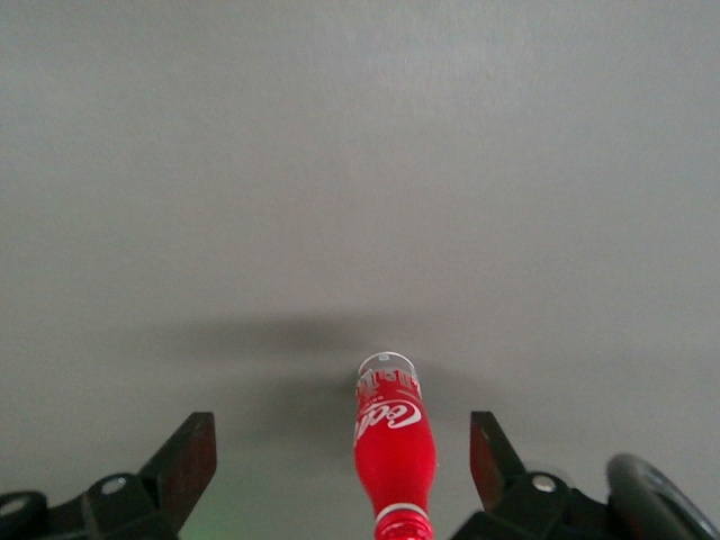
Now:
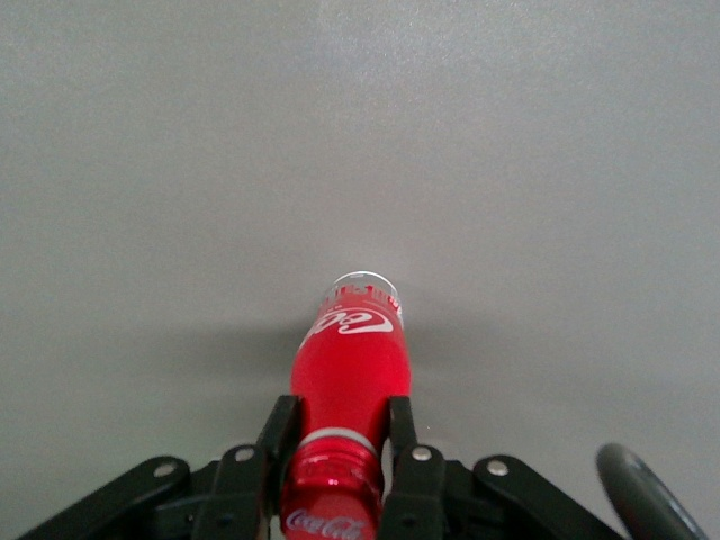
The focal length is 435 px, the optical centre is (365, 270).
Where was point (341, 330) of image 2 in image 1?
[390, 424]
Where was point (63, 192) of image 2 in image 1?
[148, 300]
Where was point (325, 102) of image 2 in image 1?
[355, 229]
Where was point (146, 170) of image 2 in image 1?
[215, 282]
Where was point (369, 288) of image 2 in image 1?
[396, 373]
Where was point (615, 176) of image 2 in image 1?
[574, 276]
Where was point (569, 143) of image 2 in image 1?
[539, 254]
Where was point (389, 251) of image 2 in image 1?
[405, 336]
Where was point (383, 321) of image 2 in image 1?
[414, 410]
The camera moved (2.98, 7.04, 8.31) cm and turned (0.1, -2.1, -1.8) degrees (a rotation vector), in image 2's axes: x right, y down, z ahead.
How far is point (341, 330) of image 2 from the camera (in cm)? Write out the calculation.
In image 1: (390, 424)
Lens distortion: small
With the camera's turn undone = (390, 424) rotated by (-0.1, 2.1, 1.8) degrees = (401, 426)
Disparity in y = 426 - 330 = 96 px
Pixels from centre = 426 - 270 = 156 px
Depth = (focal length * move down - pixels from centre * move ahead) / disparity = (435 * 7.04 - 156 * 8.31) / 96 = (3062.4 - 1296.36) / 96 = 1766.04 / 96 = 18.4 cm
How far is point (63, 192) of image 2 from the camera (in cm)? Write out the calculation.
In image 1: (148, 300)
Lens distortion: small
With the camera's turn undone = (148, 300) rotated by (-0.1, 2.1, 1.8) degrees = (167, 294)
Disparity in x = 167 - 63 = 104 px
Pixels from centre = 167 - 365 = -198 px
Depth = (focal length * move right - pixels from centre * move ahead) / disparity = (435 * 2.98 - (-198) * 8.31) / 104 = (1296.3 - (-1645.38)) / 104 = 2941.68 / 104 = 28.3 cm
